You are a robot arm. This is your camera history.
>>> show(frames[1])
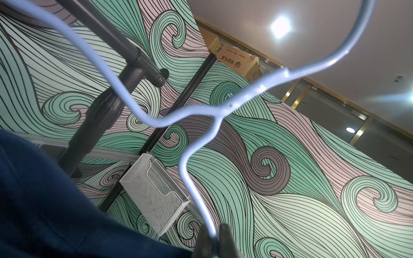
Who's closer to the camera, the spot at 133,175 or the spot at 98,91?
The spot at 98,91.
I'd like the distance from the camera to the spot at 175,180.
About 68.9 centimeters.
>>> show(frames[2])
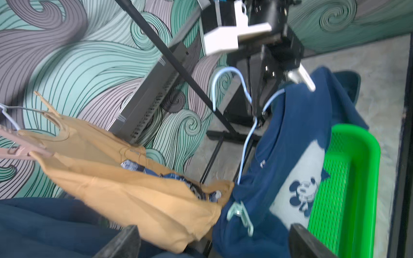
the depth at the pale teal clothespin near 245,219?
About 25.5 centimeters.
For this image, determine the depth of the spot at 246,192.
About 26.1 centimeters.
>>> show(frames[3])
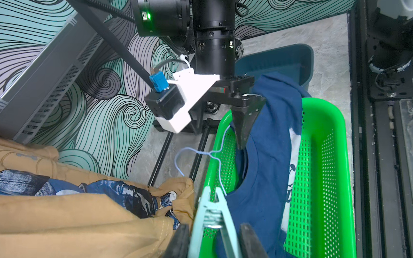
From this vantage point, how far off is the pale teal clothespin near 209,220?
About 10.8 centimeters.
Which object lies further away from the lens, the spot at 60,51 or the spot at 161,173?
The spot at 161,173.
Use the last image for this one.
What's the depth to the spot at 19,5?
About 44.2 centimeters.
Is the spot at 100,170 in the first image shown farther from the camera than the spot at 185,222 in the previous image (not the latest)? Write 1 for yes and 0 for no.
1
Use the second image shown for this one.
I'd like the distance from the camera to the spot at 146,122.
About 55.1 centimeters.
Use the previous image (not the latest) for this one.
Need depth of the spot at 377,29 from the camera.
About 58.8 centimeters.
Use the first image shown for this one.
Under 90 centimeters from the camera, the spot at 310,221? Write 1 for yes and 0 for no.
1
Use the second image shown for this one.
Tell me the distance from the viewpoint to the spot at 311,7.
About 63.7 centimeters.
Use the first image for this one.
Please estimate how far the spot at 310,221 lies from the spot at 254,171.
About 23.3 centimeters.
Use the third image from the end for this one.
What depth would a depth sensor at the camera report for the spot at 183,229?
About 65.3 centimeters.
